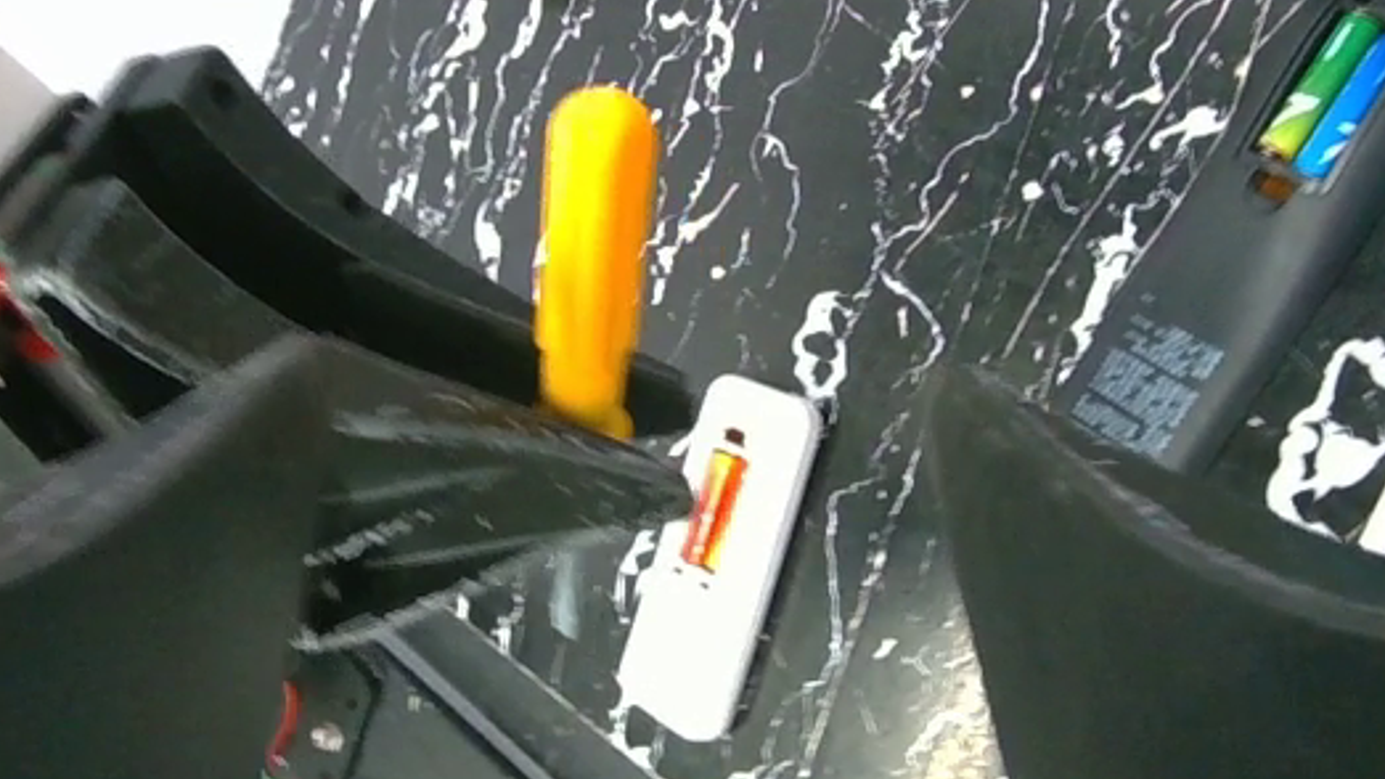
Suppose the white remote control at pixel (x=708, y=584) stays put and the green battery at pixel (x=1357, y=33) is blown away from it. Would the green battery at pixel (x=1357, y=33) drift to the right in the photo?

yes

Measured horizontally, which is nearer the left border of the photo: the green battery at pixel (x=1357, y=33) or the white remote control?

the white remote control

